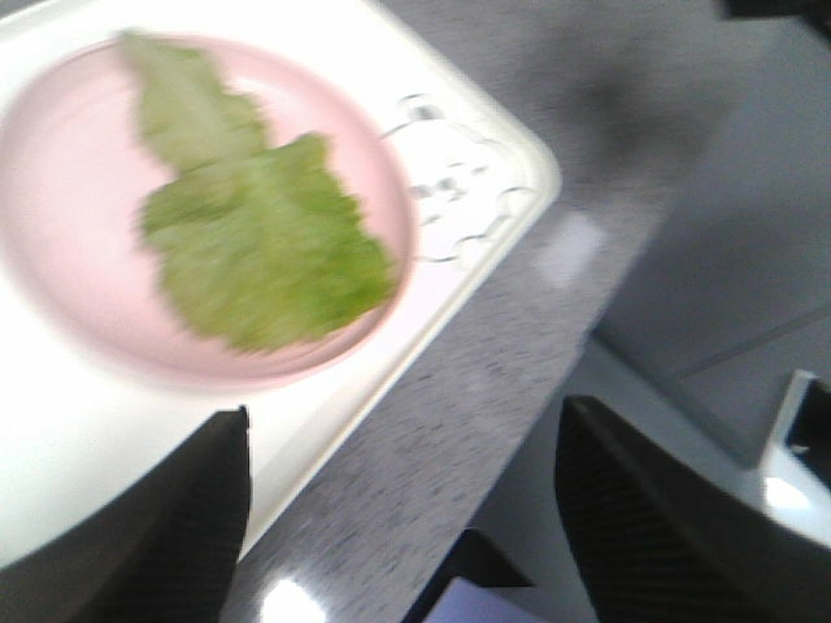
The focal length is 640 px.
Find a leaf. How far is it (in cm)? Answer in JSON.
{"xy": [261, 221], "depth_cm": 31.5}
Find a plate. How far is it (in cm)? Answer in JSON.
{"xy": [78, 326], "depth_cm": 27.5}
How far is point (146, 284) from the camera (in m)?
0.29
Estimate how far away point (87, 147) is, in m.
0.31
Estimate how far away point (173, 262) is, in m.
0.28
